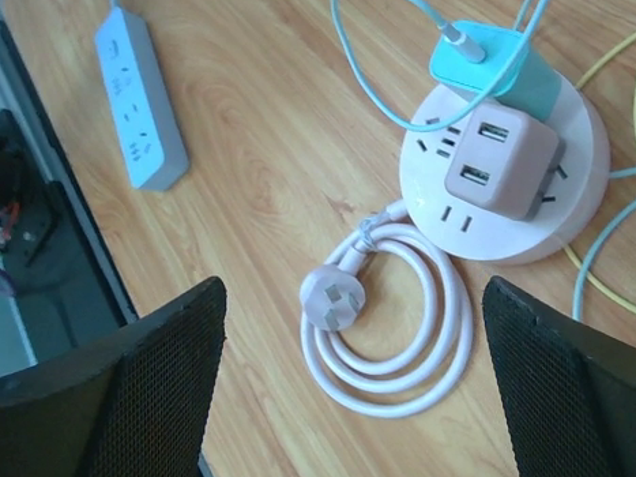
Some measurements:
Q: If this photo were mirrored by mistake, on which side of the teal plug would the socket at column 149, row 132 appear, left or right?
(A) left
(B) right
A: (B)
Q: If a tool sweeps the teal plug leftward in the camera image, does the teal plug get closer to the socket?
(A) yes
(B) no
A: (A)
Q: Moving at the same steady speed straight from the camera, which could the gripper reach first, the socket or the teal plug?
(A) the socket
(B) the teal plug
A: (B)
Q: For the teal plug and the socket to be equally far from the camera by moving only the socket, should the socket go toward the camera or away from the camera?
(A) away from the camera
(B) toward the camera
A: (B)
